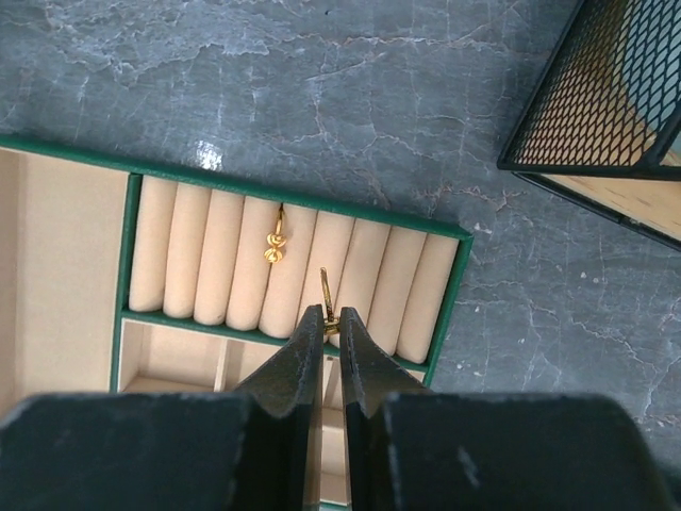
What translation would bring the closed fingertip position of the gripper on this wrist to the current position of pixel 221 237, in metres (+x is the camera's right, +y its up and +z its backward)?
(-0.049, 0.029, -0.034)

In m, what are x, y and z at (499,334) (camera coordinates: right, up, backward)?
(0.084, -0.041, -0.216)

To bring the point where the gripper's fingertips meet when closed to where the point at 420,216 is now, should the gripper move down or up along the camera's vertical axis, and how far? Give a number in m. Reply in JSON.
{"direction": "up", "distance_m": 0.040}

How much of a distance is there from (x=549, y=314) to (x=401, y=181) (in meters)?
0.104

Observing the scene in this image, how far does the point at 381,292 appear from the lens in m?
0.190

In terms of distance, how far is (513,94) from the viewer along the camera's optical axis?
187 millimetres

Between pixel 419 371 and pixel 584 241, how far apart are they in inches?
4.08

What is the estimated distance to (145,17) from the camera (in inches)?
7.05

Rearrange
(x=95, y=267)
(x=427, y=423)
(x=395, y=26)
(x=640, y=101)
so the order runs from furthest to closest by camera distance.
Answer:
(x=95, y=267) > (x=395, y=26) > (x=640, y=101) > (x=427, y=423)

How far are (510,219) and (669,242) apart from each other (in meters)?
0.079

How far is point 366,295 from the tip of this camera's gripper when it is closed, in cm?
4.4

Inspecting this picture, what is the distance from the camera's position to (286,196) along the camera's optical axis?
179 millimetres

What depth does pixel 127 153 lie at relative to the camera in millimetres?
193

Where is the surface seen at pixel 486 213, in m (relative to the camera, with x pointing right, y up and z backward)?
(0.071, 0.021, -0.200)

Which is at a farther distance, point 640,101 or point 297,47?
point 297,47

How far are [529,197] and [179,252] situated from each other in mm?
165

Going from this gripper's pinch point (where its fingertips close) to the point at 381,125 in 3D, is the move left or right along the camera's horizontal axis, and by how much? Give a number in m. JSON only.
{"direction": "right", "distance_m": 0.022}

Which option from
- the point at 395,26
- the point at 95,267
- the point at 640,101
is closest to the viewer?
the point at 640,101

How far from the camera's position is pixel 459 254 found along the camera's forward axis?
0.605ft

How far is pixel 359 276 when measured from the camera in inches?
7.39

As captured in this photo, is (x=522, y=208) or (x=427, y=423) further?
(x=522, y=208)

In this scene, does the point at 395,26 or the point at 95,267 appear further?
the point at 95,267

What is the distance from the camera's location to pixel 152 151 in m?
0.193

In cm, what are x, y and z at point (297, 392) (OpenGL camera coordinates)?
(-0.7, -2.4, -7.4)

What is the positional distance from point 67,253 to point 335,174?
0.136 meters

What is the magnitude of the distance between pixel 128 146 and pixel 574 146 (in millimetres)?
185

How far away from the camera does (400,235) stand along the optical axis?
0.601 ft
